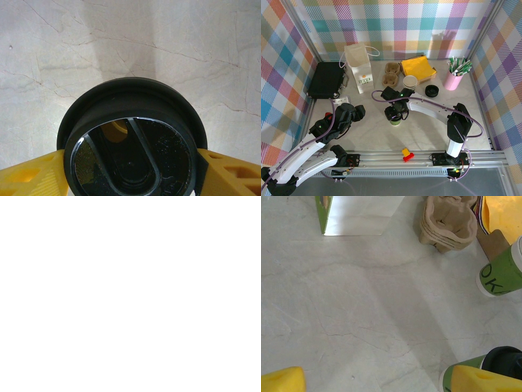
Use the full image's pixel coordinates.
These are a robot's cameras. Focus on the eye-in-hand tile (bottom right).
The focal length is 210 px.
Along the camera's viewing axis, the point at (284, 331) is 26.7 centimeters out.
Along the camera's viewing axis, the coffee located at (507, 362) is 23.7 centimeters out.
Along the camera's viewing axis, the point at (423, 282) is 39.2 centimeters out.
